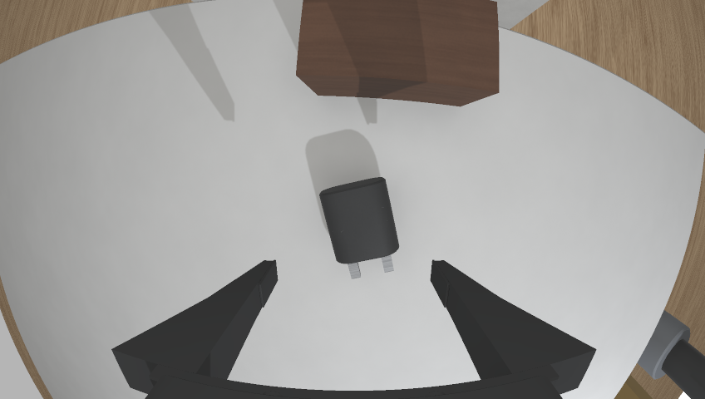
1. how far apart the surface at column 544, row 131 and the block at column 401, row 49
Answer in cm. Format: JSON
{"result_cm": 13.1}
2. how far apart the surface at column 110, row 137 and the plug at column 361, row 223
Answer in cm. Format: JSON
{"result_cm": 22.7}
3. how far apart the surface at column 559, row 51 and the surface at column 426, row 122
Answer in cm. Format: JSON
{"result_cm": 12.6}
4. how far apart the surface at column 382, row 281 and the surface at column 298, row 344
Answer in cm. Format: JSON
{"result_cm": 9.1}
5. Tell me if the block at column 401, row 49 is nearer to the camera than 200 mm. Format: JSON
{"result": true}
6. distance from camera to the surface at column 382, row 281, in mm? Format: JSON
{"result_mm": 204}
